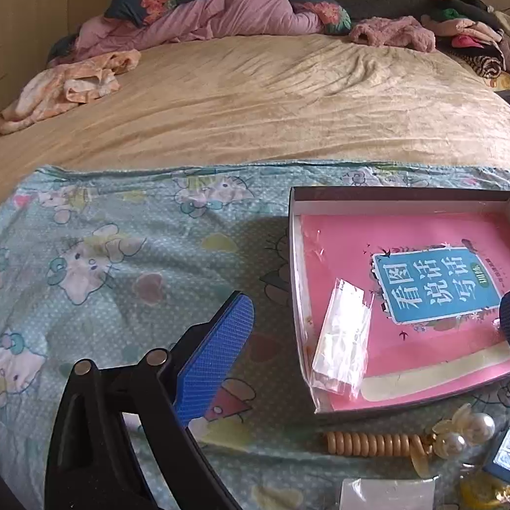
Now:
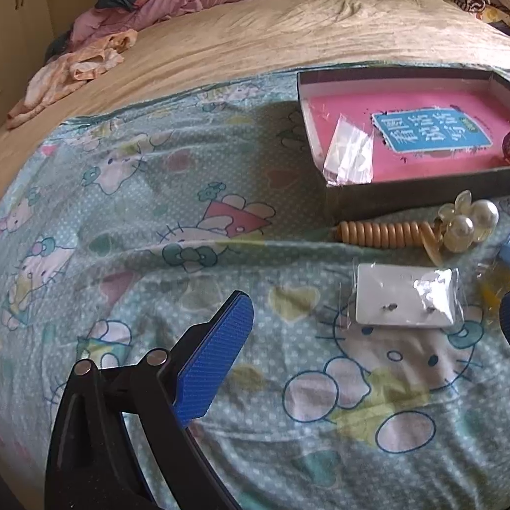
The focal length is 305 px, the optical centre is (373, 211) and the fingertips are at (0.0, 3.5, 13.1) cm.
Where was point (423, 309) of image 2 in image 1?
out of view
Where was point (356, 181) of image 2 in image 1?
[348, 391]
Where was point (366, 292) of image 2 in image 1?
[349, 505]
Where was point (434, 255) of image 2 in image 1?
[420, 467]
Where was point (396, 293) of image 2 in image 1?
[378, 506]
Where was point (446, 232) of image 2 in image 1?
[437, 445]
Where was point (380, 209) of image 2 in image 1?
[371, 415]
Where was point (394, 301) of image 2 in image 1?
out of view
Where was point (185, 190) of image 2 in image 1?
[156, 334]
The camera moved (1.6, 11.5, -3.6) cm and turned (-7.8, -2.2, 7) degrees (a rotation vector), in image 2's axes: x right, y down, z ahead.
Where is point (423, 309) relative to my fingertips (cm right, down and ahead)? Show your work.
In image 1: out of view, so can't triangulate
Estimated depth ≈ 17.9 cm
Right of the camera ≈ 3.0 cm
Down from the camera ≈ 6.0 cm
Offset = (right, down, depth) − fingertips = (3.0, 6.0, 17.9) − (0.0, 3.5, 13.1) = (3.0, 2.5, 4.8) cm
Is that point where the fingertips would close? no
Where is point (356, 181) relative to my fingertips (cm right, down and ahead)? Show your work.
In image 1: (348, 391)
Lens distortion: too large to triangulate
Estimated depth ≈ 23.6 cm
Right of the camera = (x − centre x) × depth ÷ focal length = (356 − 373) × 23.6 ÷ 305 = -1.3 cm
Down from the camera = (y − centre y) × depth ÷ focal length = (181 − 211) × 23.6 ÷ 305 = -2.3 cm
Offset = (right, down, depth) − fingertips = (-1.3, -2.3, 23.6) − (0.0, 3.5, 13.1) = (-1.3, -5.8, 10.5) cm
Is that point where the fingertips would close? no
